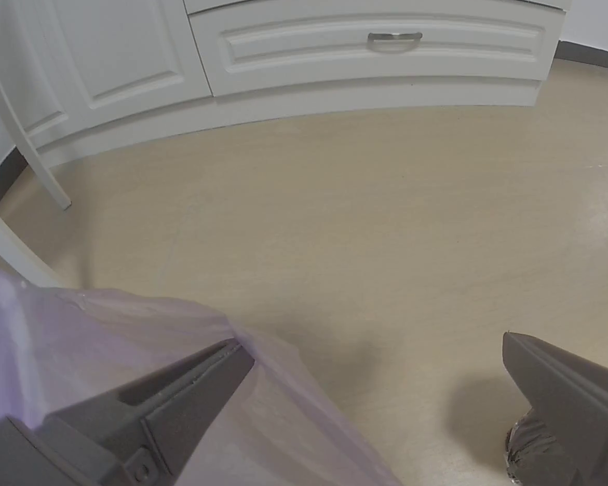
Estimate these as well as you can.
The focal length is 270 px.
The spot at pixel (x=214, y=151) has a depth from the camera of 56.4 cm.
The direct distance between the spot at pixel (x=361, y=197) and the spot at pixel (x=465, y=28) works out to 41.1 cm.
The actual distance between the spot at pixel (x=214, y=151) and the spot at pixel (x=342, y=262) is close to 39.8 cm.
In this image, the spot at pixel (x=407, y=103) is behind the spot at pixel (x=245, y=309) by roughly 19.9 cm.
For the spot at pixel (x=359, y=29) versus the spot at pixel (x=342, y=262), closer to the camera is the spot at pixel (x=342, y=262).
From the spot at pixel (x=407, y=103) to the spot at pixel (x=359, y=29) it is 20.6 cm.
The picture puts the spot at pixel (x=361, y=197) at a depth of 39.8 cm.
